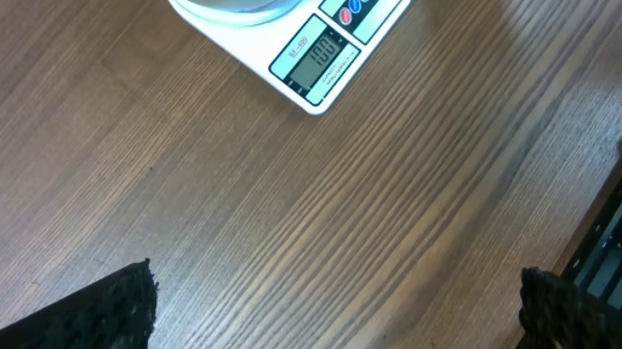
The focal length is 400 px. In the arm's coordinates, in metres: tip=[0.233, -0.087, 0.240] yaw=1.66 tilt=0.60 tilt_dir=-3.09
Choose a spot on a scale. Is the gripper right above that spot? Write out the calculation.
Scale: pixel (306, 39)
Spot straight below the gripper: (338, 228)
Error right in the picture ≈ -0.031 m
Error up in the picture ≈ 0.163 m
Picture right, in the arm's axes = (cos(yaw), sin(yaw)) = (cos(1.66), sin(1.66)) = (-0.089, 0.996)
Picture up, in the arm's axes = (-sin(yaw), cos(yaw)) = (-0.996, -0.089)
Move = error right × picture right + error up × picture up = -0.031 × (-0.089, 0.996) + 0.163 × (-0.996, -0.089) = (-0.160, -0.045) m
Target = tip + move = (0.233, -0.087) + (-0.160, -0.045) = (0.073, -0.132) m
Distance to move = √((-0.160)² + (-0.045)²) = 0.166 m
Lined up (within 0.02 m)? 0.166 ≥ 0.02, so no
